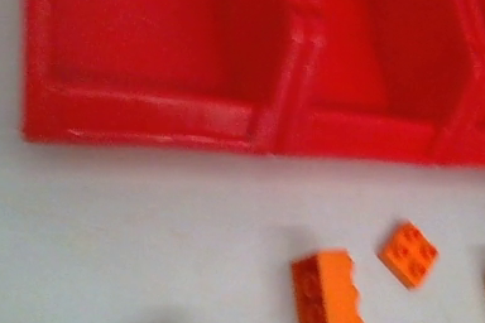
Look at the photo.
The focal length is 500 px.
### Which edge of the photo, right or left, is the small orange lego seen at (408,252) farther from?
left

### If this photo were flipped top-to-bottom, which side of the small orange lego seen at (408,252) would the orange brick seen at (326,295) be on: right or left?
left

### Which side of the image, left or right, is nearer to the orange brick seen at (326,295)?
right

